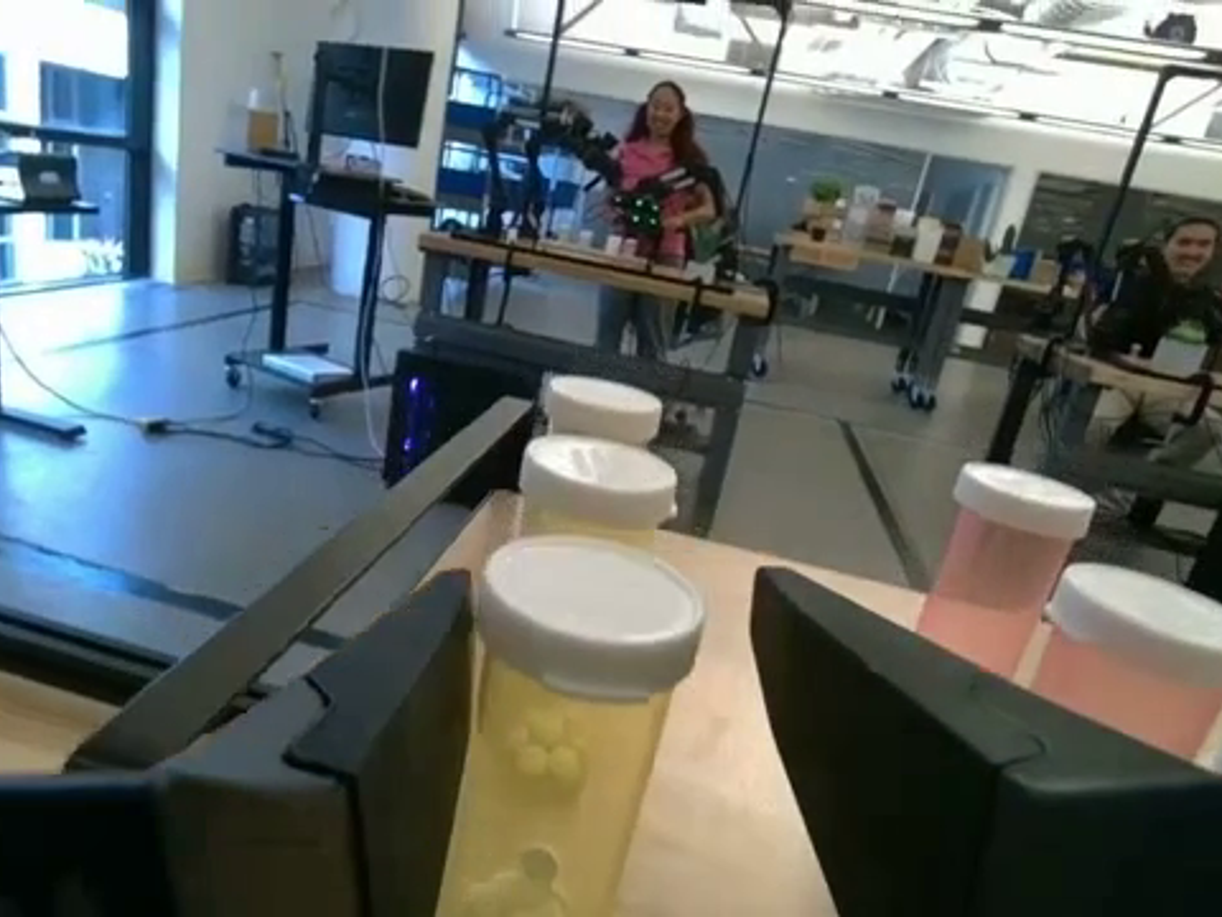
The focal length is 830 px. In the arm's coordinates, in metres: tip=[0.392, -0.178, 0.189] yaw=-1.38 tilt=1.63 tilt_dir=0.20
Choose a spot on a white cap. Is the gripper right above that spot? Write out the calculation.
White cap: at (586, 610)
Going straight down, the gripper lands at: (629, 598)
Error right in the image ~ -0.007 m
Error up in the image ~ -0.014 m
Image right, in the arm's axes = (cos(yaw), sin(yaw)) = (cos(-1.38), sin(-1.38)) = (0.190, -0.982)
Image up, in the arm's axes = (-sin(yaw), cos(yaw)) = (0.982, 0.190)
Move = error right * image right + error up * image up = -0.007 * (0.190, -0.982) + (-0.014) * (0.982, 0.190) = (-0.015, 0.004) m
Target = tip + move = (0.392, -0.178) + (-0.015, 0.004) = (0.377, -0.174) m
Length of the move = sqrt((-0.015)**2 + 0.004**2) = 0.016 m
Lined up (within 0.02 m)? 0.016 < 0.02, so yes
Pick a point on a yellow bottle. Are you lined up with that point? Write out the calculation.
Yellow bottle: at (596, 485)
Going straight down, the gripper lands at: (629, 598)
Error right in the image ~ -0.004 m
Error up in the image ~ 0.027 m
Image right, in the arm's axes = (cos(yaw), sin(yaw)) = (cos(-1.38), sin(-1.38)) = (0.190, -0.982)
Image up, in the arm's axes = (-sin(yaw), cos(yaw)) = (0.982, 0.190)
Move = error right * image right + error up * image up = -0.004 * (0.190, -0.982) + 0.027 * (0.982, 0.190) = (0.026, 0.009) m
Target = tip + move = (0.392, -0.178) + (0.026, 0.009) = (0.418, -0.169) m
Length of the move = sqrt(0.026**2 + 0.009**2) = 0.028 m
Lined up (within 0.02 m)? 0.028 >= 0.02, so no
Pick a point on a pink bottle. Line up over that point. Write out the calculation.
Pink bottle: at (1157, 650)
Going straight down, the gripper lands at: (629, 598)
Error right in the image ~ 0.076 m
Error up in the image ~ 0.005 m (as if seen from straight overhead; perspective puts the point's pixel below the landing spot)
Image right, in the arm's axes = (cos(yaw), sin(yaw)) = (cos(-1.38), sin(-1.38)) = (0.190, -0.982)
Image up, in the arm's axes = (-sin(yaw), cos(yaw)) = (0.982, 0.190)
Move = error right * image right + error up * image up = 0.076 * (0.190, -0.982) + 0.005 * (0.982, 0.190) = (0.019, -0.074) m
Target = tip + move = (0.392, -0.178) + (0.019, -0.074) = (0.411, -0.252) m
Length of the move = sqrt(0.019**2 + (-0.074)**2) = 0.076 m
Already lined up (within 0.02 m)? 0.076 >= 0.02, so no
